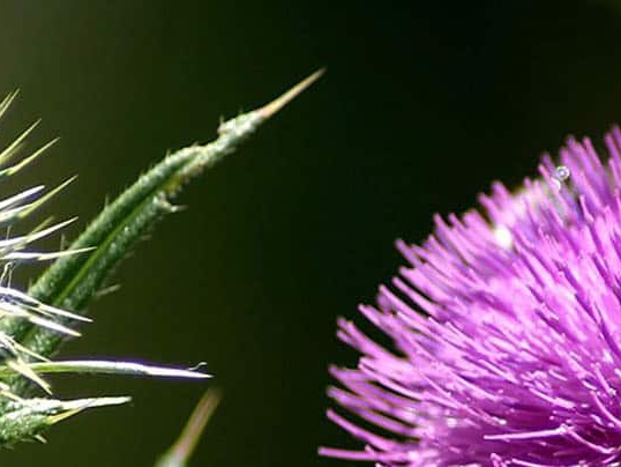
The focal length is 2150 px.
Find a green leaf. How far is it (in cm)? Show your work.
Pixel: (134, 223)
Opposite edges: (14, 336), (323, 71)
Apparent span = sqrt((323 - 14)^2 + (336 - 71)^2) = 407 px
True span ≈ 2.7 cm
Depth = focal length * true span / apparent span = 2150 * 2.7 / 407 = 14.3 cm
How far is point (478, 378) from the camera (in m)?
0.15
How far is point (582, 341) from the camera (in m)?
0.14
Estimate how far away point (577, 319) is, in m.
0.15
